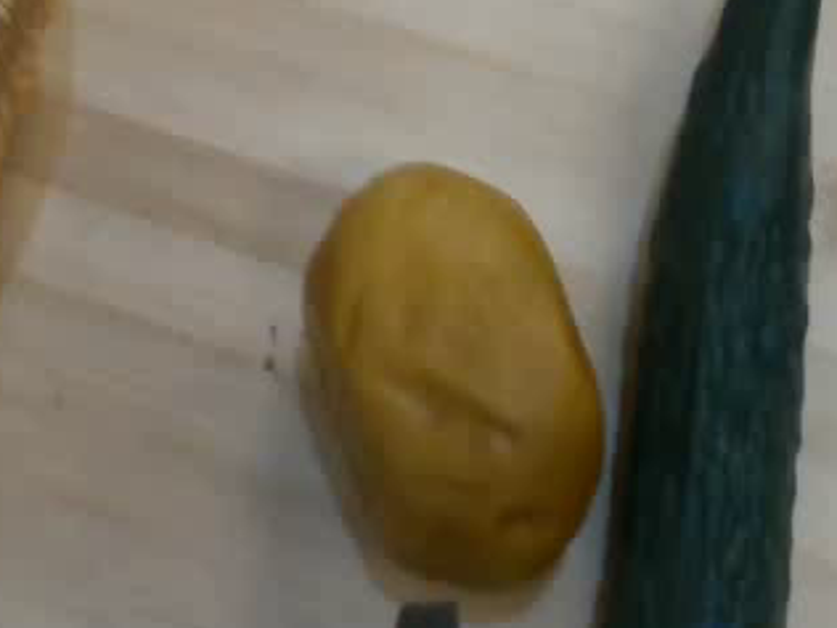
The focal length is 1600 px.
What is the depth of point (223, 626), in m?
0.347
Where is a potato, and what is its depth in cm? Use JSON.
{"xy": [454, 374], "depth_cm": 31.3}
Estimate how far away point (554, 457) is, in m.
0.316
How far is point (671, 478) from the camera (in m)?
0.319
